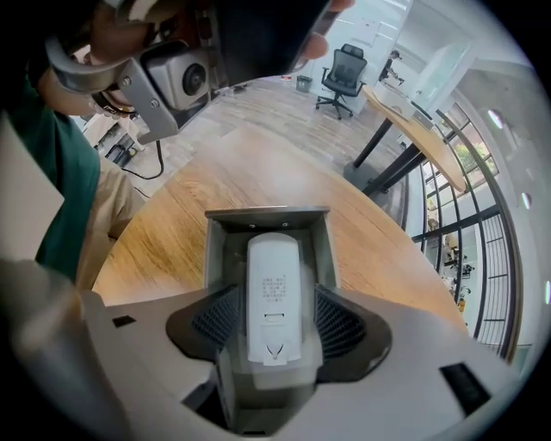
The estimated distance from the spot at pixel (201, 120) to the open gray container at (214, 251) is 203 cm.
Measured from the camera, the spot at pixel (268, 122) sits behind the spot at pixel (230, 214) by 127 cm.
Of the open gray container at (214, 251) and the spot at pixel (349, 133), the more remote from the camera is the spot at pixel (349, 133).
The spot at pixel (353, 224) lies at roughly 18 cm from the camera.
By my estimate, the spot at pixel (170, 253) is 15 cm from the camera.
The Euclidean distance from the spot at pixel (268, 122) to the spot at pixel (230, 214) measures 175 cm.
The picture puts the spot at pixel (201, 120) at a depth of 133 cm.
